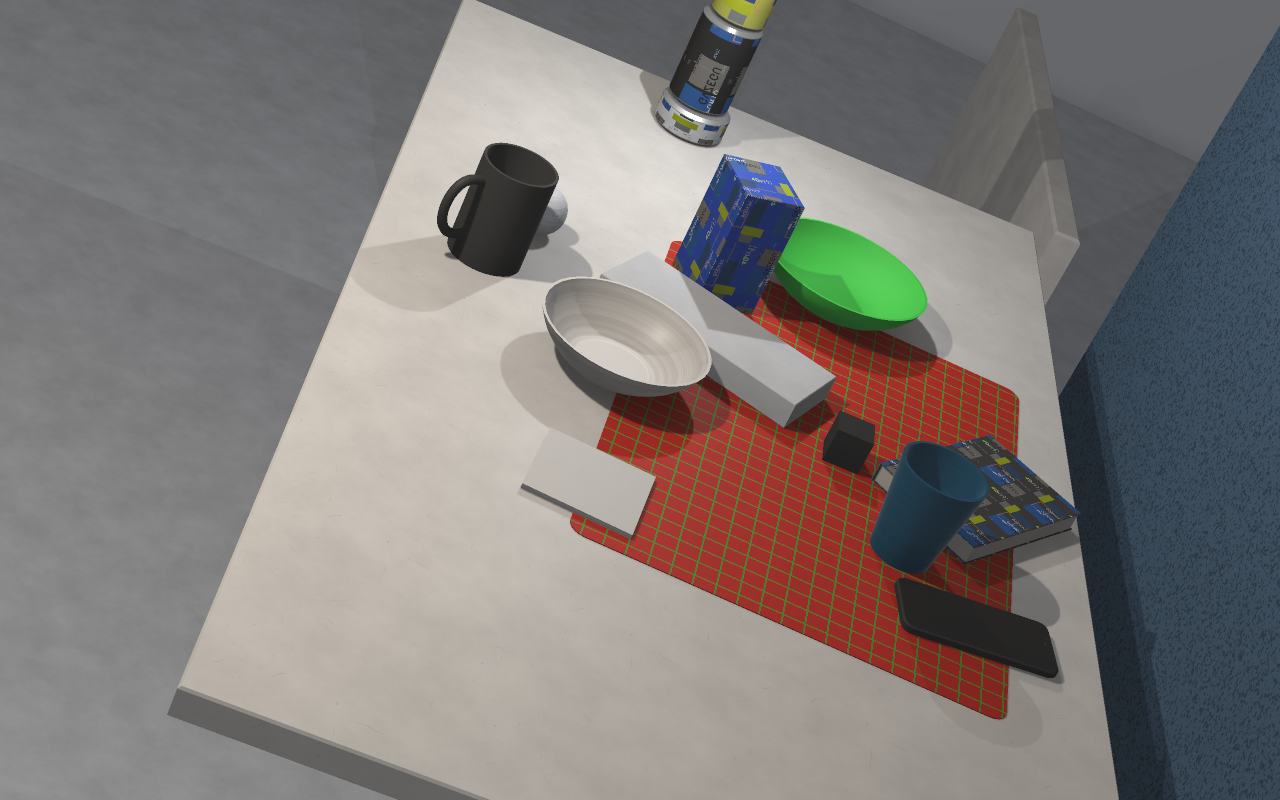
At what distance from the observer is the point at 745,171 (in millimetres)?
2337

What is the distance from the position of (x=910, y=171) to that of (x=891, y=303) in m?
2.40

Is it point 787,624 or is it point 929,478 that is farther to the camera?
point 929,478

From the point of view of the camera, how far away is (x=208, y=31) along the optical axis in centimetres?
410.9

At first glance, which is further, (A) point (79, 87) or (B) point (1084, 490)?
(A) point (79, 87)

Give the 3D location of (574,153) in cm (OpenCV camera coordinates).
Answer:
(-7.2, -27.0, 253.7)

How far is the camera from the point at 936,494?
203.8 centimetres

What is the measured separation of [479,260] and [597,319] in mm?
128

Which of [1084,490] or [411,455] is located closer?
[411,455]

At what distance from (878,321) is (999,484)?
0.782 ft

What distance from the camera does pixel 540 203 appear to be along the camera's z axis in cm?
221.3

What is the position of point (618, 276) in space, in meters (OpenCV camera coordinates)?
(-0.021, -0.121, 2.279)

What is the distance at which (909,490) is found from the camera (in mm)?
2053

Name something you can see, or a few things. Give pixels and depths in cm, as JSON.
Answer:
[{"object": "block", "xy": [848, 442], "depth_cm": 218.9}, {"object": "mug", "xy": [499, 209], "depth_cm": 220.5}]

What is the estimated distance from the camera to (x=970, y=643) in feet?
6.65

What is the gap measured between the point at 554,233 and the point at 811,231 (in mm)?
319

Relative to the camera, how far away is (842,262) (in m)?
2.54

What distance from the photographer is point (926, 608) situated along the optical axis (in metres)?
2.04
